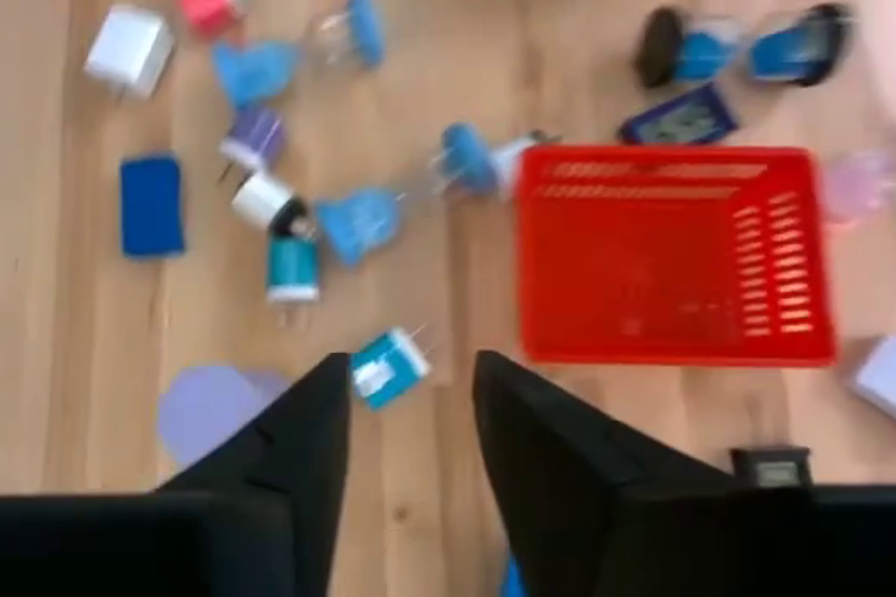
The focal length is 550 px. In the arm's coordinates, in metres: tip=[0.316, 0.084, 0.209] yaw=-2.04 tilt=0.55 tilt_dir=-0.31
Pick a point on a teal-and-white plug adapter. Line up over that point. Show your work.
Teal-and-white plug adapter: pixel (387, 367)
Spot straight below the gripper: (425, 387)
Offset right in the image ≈ -0.020 m
Offset up in the image ≈ 0.011 m
Image right, in the arm's axes = (cos(yaw), sin(yaw)) = (cos(-2.04), sin(-2.04)) = (-0.452, -0.892)
Image up, in the arm's axes = (-sin(yaw), cos(yaw)) = (0.892, -0.452)
Move = offset right * image right + offset up * image up = -0.020 * (-0.452, -0.892) + 0.011 * (0.892, -0.452) = (0.019, 0.013) m
Target = tip + move = (0.316, 0.084) + (0.019, 0.013) = (0.335, 0.097) m
Length of the move = sqrt(0.019^2 + 0.013^2) = 0.023 m
Already lined up (within 0.02 m)? 0.023 >= 0.02, so no
